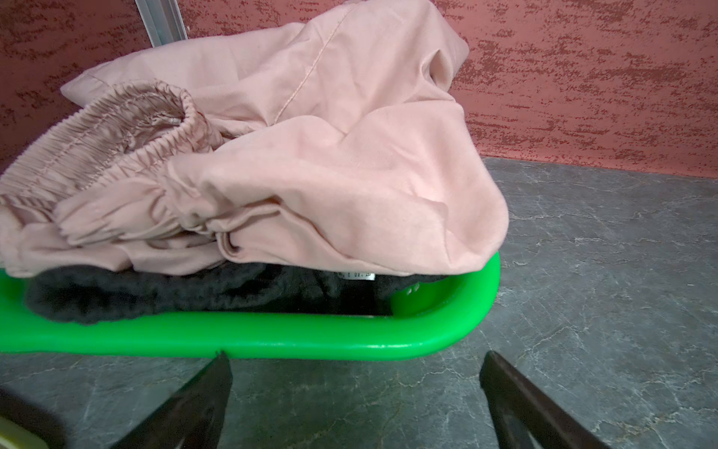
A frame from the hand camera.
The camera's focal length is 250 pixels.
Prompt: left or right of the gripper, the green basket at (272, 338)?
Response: From what I can see, left.

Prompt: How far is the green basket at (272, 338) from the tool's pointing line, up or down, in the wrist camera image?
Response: Estimate: 0.7 centimetres up.

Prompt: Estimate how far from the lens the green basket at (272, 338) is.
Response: About 9.8 centimetres from the camera.

